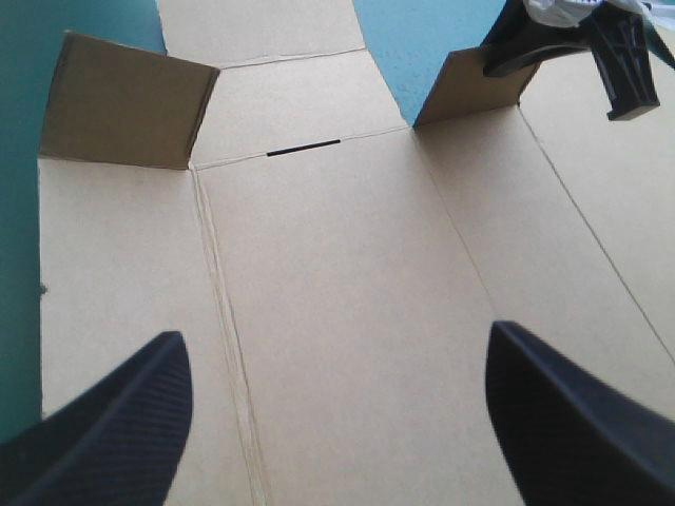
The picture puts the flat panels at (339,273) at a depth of 13.9 inches.
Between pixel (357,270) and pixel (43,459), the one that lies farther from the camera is pixel (357,270).
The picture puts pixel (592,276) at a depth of 14.5 inches.
